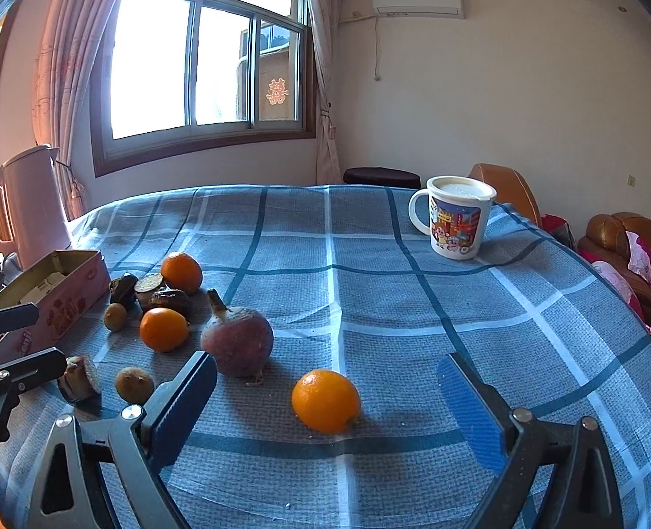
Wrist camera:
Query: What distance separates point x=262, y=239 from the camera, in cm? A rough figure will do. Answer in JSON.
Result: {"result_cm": 39}
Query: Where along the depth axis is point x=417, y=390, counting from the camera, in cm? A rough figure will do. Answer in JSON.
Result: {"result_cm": 17}
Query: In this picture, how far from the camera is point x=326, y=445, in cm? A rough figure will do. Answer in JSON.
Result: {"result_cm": 13}
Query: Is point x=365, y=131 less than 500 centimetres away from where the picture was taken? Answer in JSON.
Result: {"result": true}
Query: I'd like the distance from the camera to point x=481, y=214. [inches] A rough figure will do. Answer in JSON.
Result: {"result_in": 12}
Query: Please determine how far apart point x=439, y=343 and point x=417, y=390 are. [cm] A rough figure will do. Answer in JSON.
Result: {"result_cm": 6}
